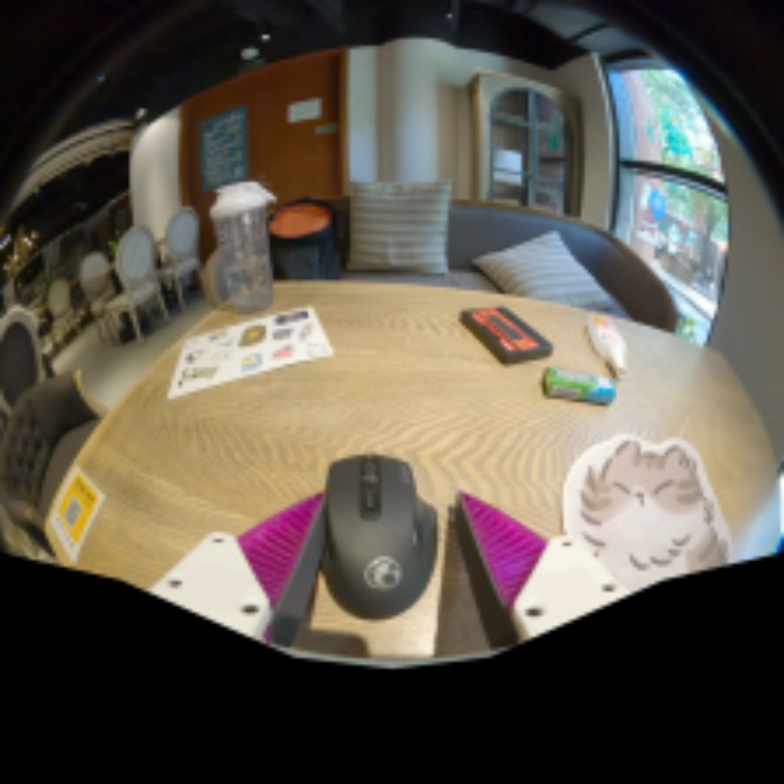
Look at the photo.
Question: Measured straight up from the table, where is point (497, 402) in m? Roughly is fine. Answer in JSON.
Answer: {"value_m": 0.00}

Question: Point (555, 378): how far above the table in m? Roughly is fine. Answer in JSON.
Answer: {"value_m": 0.02}

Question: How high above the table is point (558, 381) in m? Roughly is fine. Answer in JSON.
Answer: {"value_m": 0.02}

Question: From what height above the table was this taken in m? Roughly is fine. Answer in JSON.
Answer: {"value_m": 0.20}

